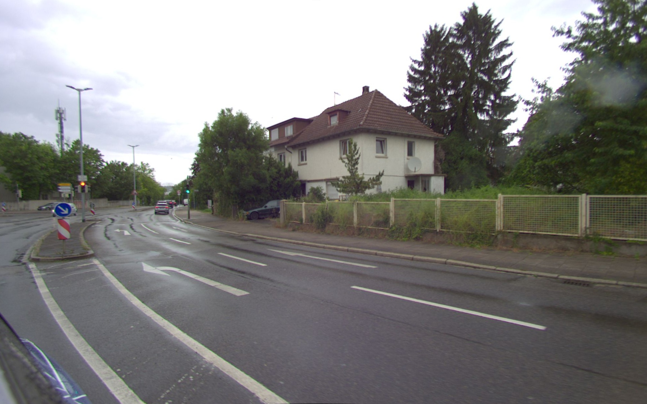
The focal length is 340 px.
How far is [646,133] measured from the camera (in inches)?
348

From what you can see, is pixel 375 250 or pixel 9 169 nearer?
pixel 375 250

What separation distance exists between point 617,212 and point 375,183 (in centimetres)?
1430

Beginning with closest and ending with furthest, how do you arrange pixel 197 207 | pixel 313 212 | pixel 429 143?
pixel 313 212
pixel 429 143
pixel 197 207

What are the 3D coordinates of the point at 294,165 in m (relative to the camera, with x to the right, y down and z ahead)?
(-2.18, -3.06, 29.82)

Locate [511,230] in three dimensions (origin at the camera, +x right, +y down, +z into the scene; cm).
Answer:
(549, 82, 956)

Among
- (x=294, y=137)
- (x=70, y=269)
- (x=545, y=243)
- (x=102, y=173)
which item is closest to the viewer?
(x=70, y=269)

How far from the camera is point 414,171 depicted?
943 inches

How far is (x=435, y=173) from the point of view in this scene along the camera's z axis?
2450 cm

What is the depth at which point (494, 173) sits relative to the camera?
3343cm

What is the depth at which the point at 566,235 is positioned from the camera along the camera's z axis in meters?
8.59

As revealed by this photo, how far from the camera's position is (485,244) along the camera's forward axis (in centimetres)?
963

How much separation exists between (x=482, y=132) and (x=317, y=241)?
26.9 m

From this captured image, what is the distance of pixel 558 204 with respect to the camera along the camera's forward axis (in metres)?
9.49

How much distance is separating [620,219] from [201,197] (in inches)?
2184

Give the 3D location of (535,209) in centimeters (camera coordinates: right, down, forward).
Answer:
(642, 26, 995)

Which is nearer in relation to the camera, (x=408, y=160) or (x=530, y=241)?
(x=530, y=241)

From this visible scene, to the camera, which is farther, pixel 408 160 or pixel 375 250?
pixel 408 160

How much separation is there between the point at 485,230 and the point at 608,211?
2.88 m

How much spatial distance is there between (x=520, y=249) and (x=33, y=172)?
76.8 m

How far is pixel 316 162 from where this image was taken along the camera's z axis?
26780mm

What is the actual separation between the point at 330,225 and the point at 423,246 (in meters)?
6.09

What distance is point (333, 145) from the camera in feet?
81.8
